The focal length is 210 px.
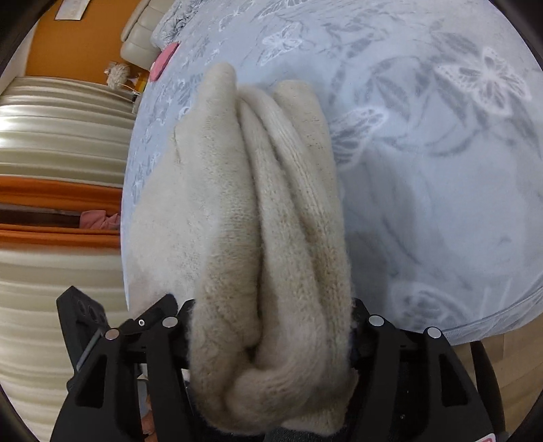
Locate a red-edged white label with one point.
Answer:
(489, 439)

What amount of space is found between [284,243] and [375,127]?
0.092 metres

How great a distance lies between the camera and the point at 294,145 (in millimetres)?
97

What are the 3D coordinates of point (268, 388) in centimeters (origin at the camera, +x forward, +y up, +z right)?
(6.2, -5.9, -0.2)

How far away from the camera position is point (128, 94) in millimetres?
1551

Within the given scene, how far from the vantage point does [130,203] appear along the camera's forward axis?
57.3 cm

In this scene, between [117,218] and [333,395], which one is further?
[117,218]

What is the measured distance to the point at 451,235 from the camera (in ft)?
0.251

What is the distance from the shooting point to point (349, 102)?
11.9 cm

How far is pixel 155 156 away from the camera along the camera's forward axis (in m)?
0.409

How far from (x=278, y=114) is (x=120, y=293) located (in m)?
1.457

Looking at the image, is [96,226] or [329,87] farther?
[96,226]

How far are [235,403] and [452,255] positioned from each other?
0.118m

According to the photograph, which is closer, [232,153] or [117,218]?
[232,153]

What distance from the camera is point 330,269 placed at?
0.083 m

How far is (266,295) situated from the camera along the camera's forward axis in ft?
0.270

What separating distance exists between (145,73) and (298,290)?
7.314 feet

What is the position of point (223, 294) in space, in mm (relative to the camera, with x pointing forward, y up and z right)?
(77, -25, -19)
